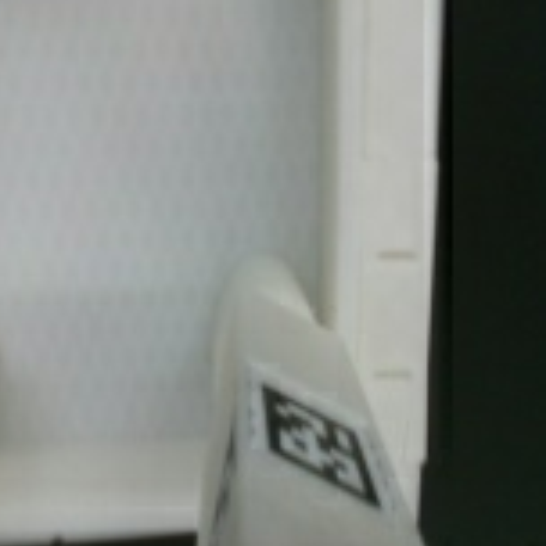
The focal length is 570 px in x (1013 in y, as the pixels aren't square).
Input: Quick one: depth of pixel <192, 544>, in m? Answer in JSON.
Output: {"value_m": 0.200}
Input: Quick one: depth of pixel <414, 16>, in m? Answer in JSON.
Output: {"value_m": 0.156}
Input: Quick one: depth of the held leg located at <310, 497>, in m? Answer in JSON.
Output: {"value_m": 0.078}
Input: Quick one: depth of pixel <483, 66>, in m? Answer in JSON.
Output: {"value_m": 0.189}
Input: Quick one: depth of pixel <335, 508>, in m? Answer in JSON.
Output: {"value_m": 0.079}
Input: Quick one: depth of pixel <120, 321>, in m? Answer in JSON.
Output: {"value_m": 0.184}
